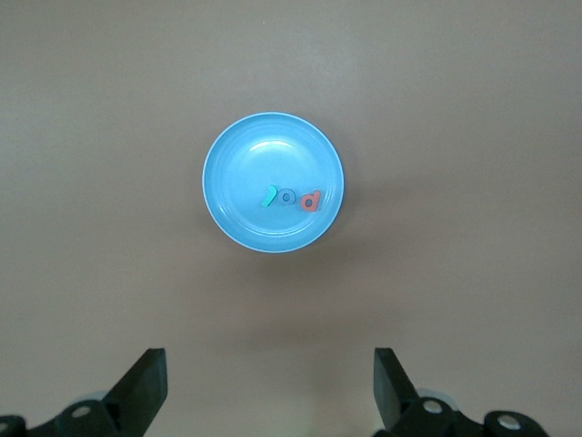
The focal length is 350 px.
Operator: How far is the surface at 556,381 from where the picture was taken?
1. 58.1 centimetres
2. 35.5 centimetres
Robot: 1
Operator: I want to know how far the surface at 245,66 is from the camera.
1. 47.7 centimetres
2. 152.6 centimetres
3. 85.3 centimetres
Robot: 1
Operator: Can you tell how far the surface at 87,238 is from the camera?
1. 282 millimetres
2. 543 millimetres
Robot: 2
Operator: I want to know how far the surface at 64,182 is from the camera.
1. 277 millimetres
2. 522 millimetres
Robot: 2
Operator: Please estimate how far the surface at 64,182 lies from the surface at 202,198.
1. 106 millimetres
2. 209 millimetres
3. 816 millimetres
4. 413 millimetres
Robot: 2
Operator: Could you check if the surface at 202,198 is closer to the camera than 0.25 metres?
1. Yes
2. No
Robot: 2
